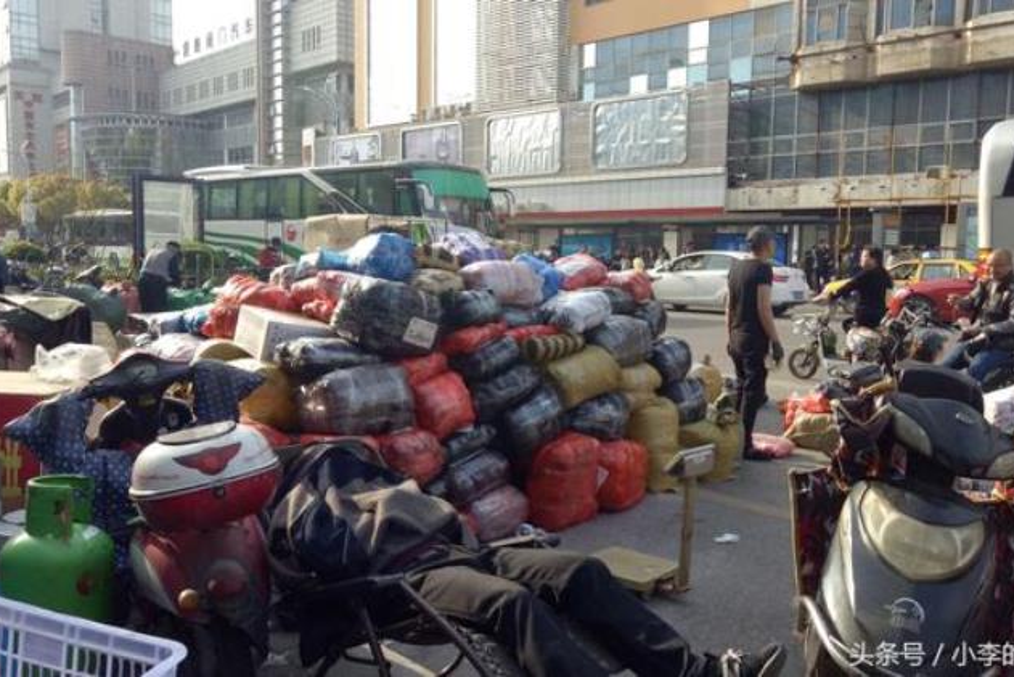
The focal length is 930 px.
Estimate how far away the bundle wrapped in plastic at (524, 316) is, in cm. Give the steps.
Edges: (502, 318), (541, 318)
True span ≈ 27.7 cm
Span in pixels = 541 - 502 = 39 px
Distance from the camera = focal length · true span / span in pixels = 930 · 27.7 / 39 = 660.5 cm
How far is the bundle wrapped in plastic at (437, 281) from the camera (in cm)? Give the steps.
Edges: (410, 281), (464, 286)
True span ≈ 35.0 cm
Span in pixels = √((464 - 410)² + (286 - 281)²) = 54 px
Distance from the camera = focal length · true span / span in pixels = 930 · 35.0 / 54 = 602.8 cm
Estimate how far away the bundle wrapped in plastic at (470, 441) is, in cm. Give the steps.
Edges: (445, 452), (495, 429)
True span ≈ 32.2 cm
Span in pixels = √((495 - 445)² + (452 - 429)²) = 55 px
Distance from the camera = focal length · true span / span in pixels = 930 · 32.2 / 55 = 544.5 cm
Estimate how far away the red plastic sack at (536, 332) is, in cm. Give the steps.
Edges: (509, 336), (557, 328)
True span ≈ 32.3 cm
Span in pixels = √((557 - 509)² + (336 - 328)²) = 49 px
Distance from the camera = focal length · true span / span in pixels = 930 · 32.3 / 49 = 613.0 cm
